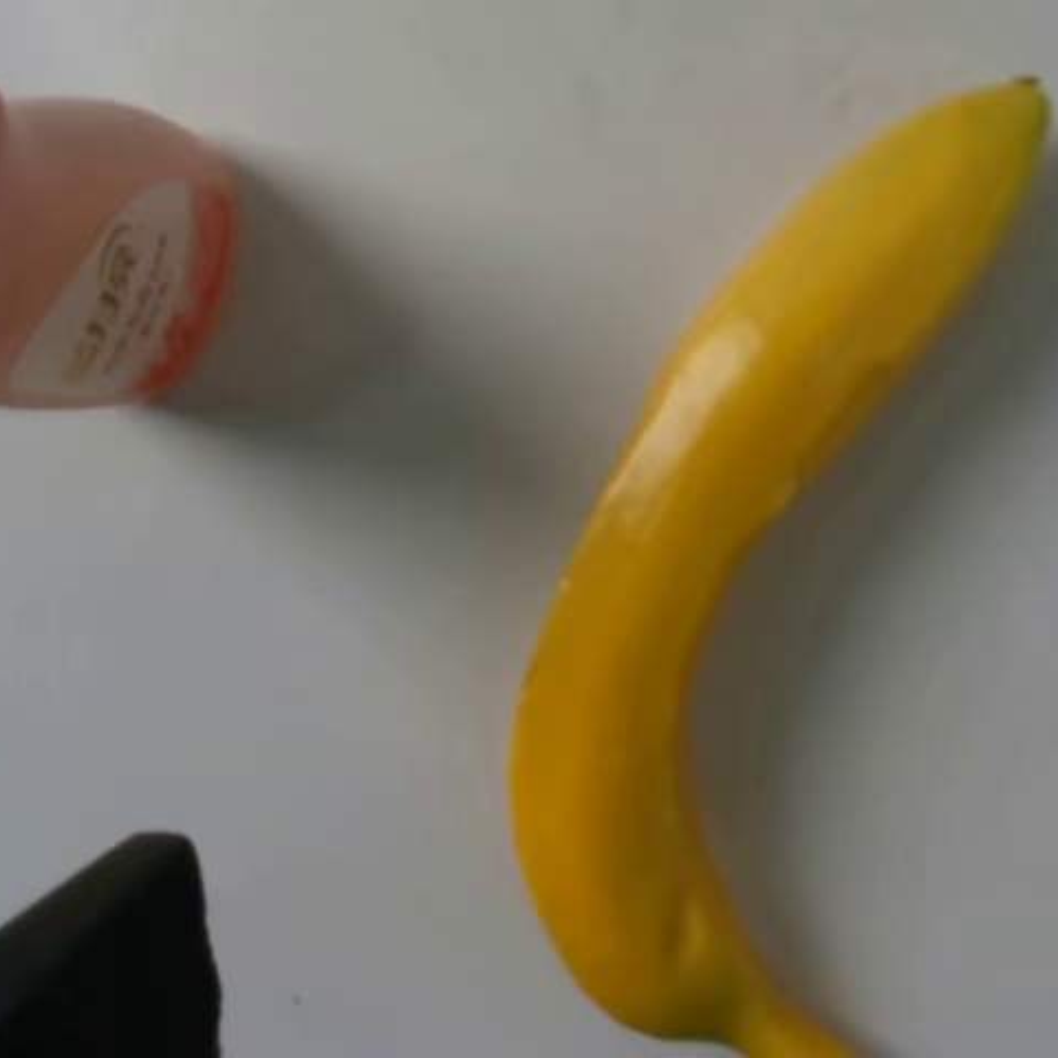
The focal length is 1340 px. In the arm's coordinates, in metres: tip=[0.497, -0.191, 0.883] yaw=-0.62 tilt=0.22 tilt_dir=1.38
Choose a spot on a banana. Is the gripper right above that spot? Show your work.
Banana: at (702, 616)
Going straight down, the gripper lands at: (739, 558)
Gap right in the picture: about -0.008 m
Gap up in the picture: about -0.012 m
Picture right, in the arm's axes = (cos(yaw), sin(yaw)) = (cos(-0.62), sin(-0.62)) = (0.814, -0.581)
Picture up, in the arm's axes = (-sin(yaw), cos(yaw)) = (0.581, 0.814)
Move = gap right * picture right + gap up * picture up = -0.008 * (0.814, -0.581) + (-0.012) * (0.581, 0.814) = (-0.013, -0.005) m
Goal = tip + move = (0.497, -0.191) + (-0.013, -0.005) = (0.484, -0.196) m
Distance to move = sqrt((-0.013)^2 + (-0.005)^2) = 0.014 m
Lined up (within 0.02 m)? 0.014 < 0.02, so yes
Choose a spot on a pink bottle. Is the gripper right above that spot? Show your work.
Pink bottle: at (87, 256)
Going straight down, the gripper lands at: (739, 558)
Gap right in the picture: about -0.102 m
Gap up in the picture: about 0.052 m
Picture right, in the arm's axes = (cos(yaw), sin(yaw)) = (cos(-0.62), sin(-0.62)) = (0.814, -0.581)
Picture up, in the arm's axes = (-sin(yaw), cos(yaw)) = (0.581, 0.814)
Move = gap right * picture right + gap up * picture up = -0.102 * (0.814, -0.581) + 0.052 * (0.581, 0.814) = (-0.053, 0.102) m
Goal = tip + move = (0.497, -0.191) + (-0.053, 0.102) = (0.444, -0.089) m
Distance to move = sqrt((-0.053)^2 + 0.102^2) = 0.115 m
Lined up (within 0.02 m)? 0.115 >= 0.02, so no
